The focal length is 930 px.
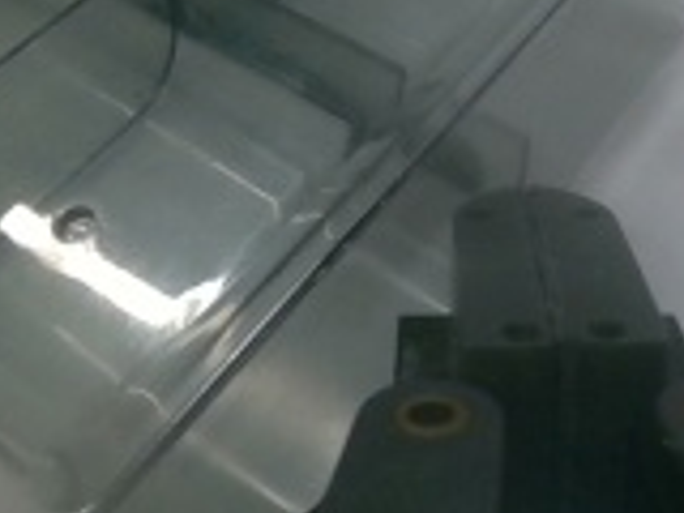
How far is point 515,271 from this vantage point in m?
0.08

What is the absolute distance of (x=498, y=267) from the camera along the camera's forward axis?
0.08 metres

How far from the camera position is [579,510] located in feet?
0.24

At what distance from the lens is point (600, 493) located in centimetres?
7.4

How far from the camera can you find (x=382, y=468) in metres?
0.06

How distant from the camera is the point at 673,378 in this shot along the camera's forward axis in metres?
0.07

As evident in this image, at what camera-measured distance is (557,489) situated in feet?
0.24

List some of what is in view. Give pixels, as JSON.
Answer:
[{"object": "box", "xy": [87, 57]}]

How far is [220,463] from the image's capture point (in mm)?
119
